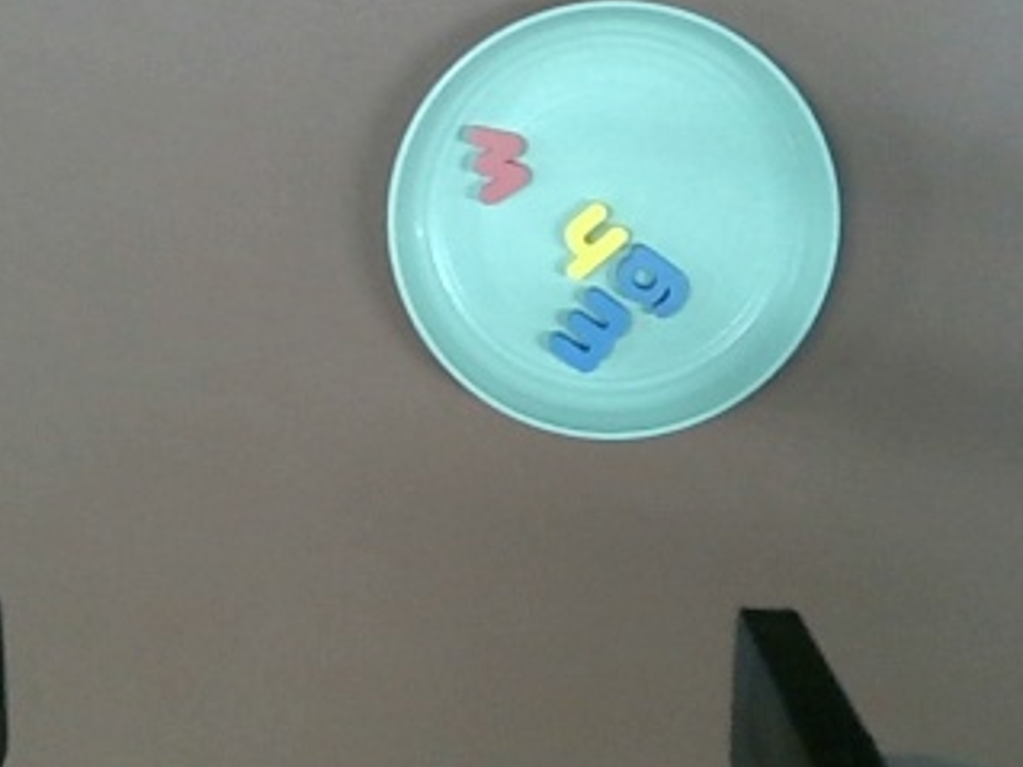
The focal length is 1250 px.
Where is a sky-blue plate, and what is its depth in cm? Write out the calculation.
Location: (649, 113)
Opposite edges: (389, 219), (838, 219)
Size in pixels = 838 - 389 = 449 px
Actual size ≈ 19.9 cm
Depth = focal length * actual size / size in pixels = 1250 * 19.9 / 449 = 55.4 cm
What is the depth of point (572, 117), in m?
0.567
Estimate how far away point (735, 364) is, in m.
0.571
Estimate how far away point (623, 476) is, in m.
0.603
